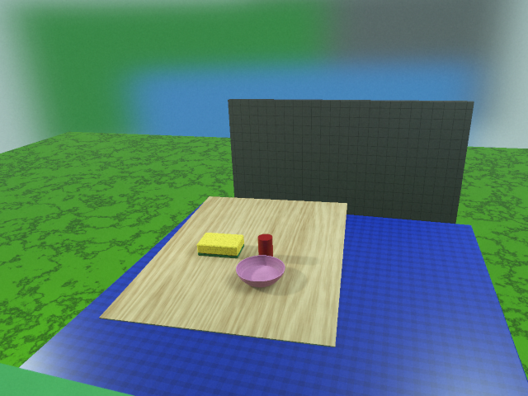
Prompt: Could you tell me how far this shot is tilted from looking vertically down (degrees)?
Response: 68 deg

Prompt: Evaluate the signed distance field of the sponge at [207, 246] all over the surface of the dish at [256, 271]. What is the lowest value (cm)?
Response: 4.2 centimetres

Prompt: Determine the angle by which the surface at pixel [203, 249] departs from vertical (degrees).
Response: 1 deg

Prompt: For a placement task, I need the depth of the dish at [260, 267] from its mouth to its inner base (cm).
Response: 1.7 centimetres

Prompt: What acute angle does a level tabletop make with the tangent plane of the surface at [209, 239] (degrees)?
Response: 0 deg

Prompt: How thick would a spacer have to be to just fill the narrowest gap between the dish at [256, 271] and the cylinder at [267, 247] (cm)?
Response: 1.3 centimetres

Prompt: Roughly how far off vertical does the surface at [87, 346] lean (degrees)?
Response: 90 deg

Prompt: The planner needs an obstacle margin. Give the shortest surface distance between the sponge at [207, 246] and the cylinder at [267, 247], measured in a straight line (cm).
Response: 4.2 centimetres

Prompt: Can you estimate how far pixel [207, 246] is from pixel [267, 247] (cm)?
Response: 12.8 centimetres

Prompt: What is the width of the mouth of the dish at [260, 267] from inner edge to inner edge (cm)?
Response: 9.0 centimetres

